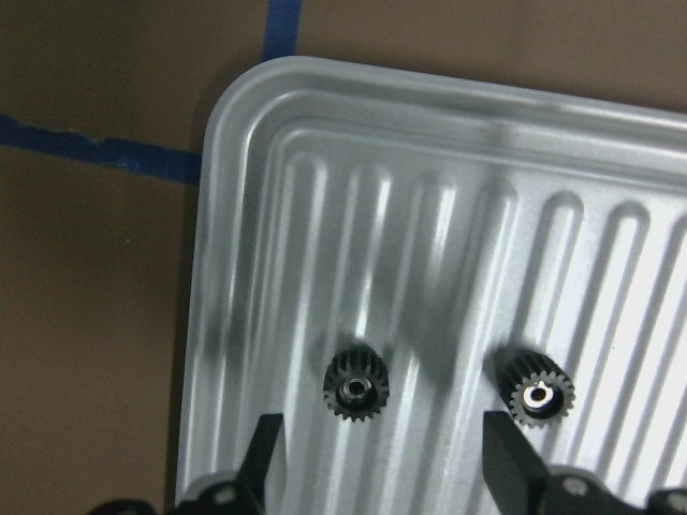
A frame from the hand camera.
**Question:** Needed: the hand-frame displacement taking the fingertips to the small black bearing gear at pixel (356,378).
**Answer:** Shift 8 millimetres left, 19 millimetres up and 1 millimetre forward.

